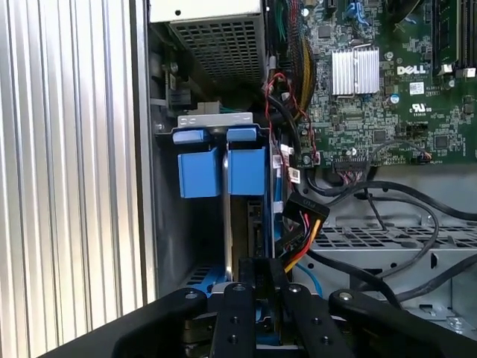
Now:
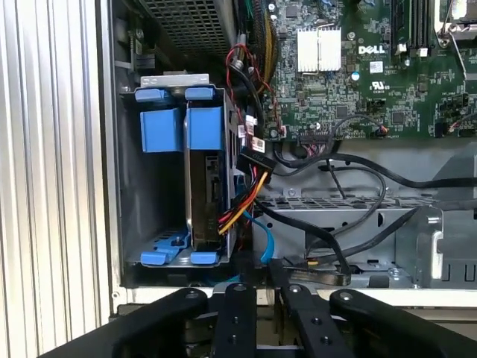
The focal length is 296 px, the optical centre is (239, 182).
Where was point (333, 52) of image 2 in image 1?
[371, 74]
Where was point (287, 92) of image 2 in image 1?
[320, 116]
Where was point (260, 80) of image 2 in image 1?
[297, 108]
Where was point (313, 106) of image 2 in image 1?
[348, 130]
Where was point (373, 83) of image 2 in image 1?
[414, 106]
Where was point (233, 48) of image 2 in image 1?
[271, 78]
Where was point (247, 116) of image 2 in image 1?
[282, 146]
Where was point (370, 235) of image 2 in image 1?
[423, 278]
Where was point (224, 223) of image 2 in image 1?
hidden
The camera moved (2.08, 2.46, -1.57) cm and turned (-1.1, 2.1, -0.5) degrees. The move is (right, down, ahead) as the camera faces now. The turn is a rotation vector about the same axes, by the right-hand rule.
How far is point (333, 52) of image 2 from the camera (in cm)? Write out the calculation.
Match in image 1: (371, 74)
Lens distortion: small
With the camera's turn undone = (371, 74) rotated by (1.1, -2.1, 0.5) degrees = (360, 70)
Parallax in x = 360 - 333 = 27 px
Pixels from centre = 360 - 239 = 121 px
Depth = (focal length * move right - pixels from centre * move ahead) / parallax = (296 * 2.08 - 121 * (-1.57)) / 27 = (615.68 - (-189.97)) / 27 = 805.65 / 27 = 29.8 cm
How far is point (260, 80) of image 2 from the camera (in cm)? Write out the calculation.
Match in image 1: (297, 108)
Lens distortion: small
With the camera's turn undone = (297, 108) rotated by (1.1, -2.1, 0.5) degrees = (287, 103)
Parallax in x = 287 - 260 = 27 px
Pixels from centre = 287 - 239 = 48 px
Depth = (focal length * move right - pixels from centre * move ahead) / parallax = (296 * 2.08 - 48 * (-1.57)) / 27 = (615.68 - (-75.36)) / 27 = 691.04 / 27 = 25.6 cm
